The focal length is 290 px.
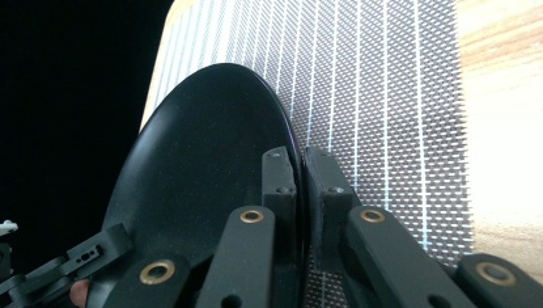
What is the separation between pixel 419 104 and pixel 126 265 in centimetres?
21.8

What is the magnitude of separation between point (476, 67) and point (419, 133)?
0.03 m

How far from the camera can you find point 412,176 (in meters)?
0.10

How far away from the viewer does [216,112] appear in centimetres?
19.1

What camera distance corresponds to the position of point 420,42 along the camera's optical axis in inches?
4.20

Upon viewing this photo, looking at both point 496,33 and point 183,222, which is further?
point 183,222

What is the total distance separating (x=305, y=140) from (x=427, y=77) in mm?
57

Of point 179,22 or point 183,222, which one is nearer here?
point 183,222

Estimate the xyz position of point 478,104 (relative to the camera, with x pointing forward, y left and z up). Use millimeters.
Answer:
(88, -65, 16)

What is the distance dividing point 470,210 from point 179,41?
0.989 ft

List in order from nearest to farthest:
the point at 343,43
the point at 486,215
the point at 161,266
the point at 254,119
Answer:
1. the point at 161,266
2. the point at 486,215
3. the point at 343,43
4. the point at 254,119

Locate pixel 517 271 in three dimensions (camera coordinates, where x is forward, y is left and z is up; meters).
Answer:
(0.053, -0.047, -0.022)

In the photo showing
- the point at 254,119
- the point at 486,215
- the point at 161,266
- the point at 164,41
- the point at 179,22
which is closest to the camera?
the point at 161,266

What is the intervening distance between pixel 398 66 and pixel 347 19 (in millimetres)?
42

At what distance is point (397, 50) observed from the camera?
113 millimetres

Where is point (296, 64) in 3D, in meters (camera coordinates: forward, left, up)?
(0.156, -0.014, 0.049)

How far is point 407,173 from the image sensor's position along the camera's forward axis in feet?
0.32

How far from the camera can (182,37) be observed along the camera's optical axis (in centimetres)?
30.0

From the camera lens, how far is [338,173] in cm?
8.4

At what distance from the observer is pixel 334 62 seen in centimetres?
13.6

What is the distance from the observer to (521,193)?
0.249 ft

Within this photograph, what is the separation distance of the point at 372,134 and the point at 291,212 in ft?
0.18

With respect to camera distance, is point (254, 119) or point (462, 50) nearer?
point (462, 50)
